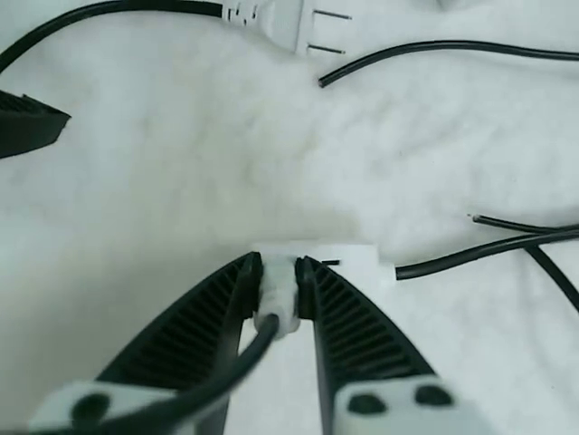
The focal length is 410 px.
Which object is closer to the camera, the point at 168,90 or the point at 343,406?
the point at 343,406

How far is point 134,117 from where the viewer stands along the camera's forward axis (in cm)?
16.4

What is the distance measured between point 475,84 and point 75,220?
0.574 feet

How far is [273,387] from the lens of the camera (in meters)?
0.156

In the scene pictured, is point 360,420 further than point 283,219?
No

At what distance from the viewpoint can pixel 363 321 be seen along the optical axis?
0.103 m

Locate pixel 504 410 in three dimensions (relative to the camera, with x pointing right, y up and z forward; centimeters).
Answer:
(8.1, -7.6, 16.1)

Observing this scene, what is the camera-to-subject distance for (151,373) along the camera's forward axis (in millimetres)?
85

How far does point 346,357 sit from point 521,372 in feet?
0.360

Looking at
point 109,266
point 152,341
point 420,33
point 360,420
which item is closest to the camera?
point 360,420

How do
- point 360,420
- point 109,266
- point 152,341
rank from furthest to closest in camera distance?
point 109,266 > point 152,341 > point 360,420

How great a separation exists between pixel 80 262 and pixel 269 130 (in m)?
0.090

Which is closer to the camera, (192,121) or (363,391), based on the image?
(363,391)

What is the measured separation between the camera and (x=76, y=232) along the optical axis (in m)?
0.158

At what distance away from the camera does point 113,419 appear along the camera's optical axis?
0.224ft

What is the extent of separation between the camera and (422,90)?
0.579 feet

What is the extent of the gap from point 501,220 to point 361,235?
0.058 meters

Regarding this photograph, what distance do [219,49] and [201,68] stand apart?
0.011 m

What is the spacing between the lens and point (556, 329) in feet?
0.546

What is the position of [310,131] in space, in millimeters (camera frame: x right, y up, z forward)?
(5, 36, 171)

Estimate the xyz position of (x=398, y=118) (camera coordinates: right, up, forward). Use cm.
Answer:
(4.3, 4.2, 17.4)

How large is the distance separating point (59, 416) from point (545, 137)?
0.196 m

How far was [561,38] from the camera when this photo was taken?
0.604 ft
